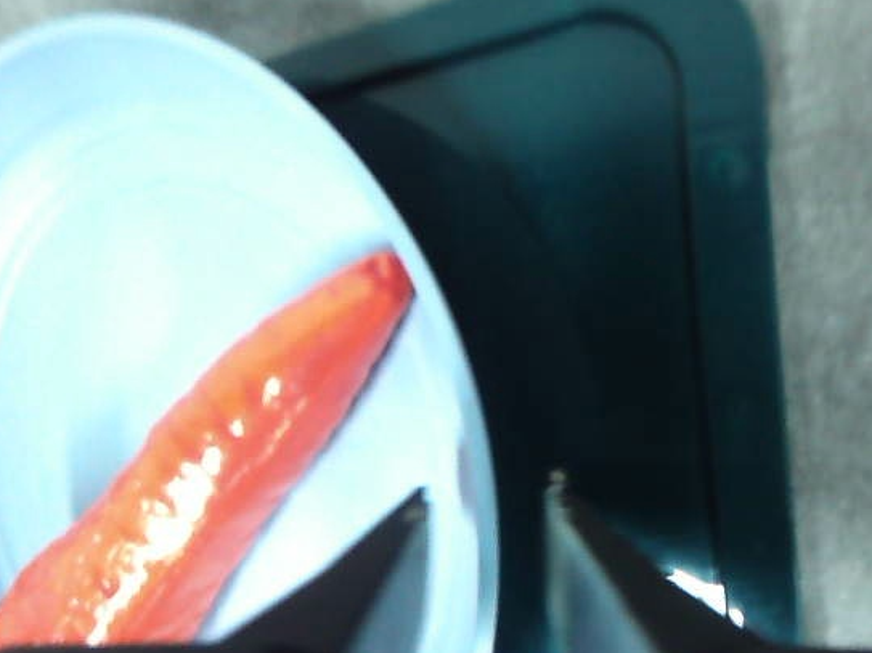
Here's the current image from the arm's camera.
Operator here: in the gripper camera, should I jog up or down to aim at the tray seen at x=638, y=304?

Needs to go up.

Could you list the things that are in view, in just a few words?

Shiny red-orange pepper-like item, pale blue dish, dark green tray, gray surface, gripper fingers

The spot seen at x=126, y=223 — depth (meters)? No need to be exact.

Estimated at 0.18 m.

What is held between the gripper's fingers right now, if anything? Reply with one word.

Nothing

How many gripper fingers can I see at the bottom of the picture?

There are two gripper fingers.

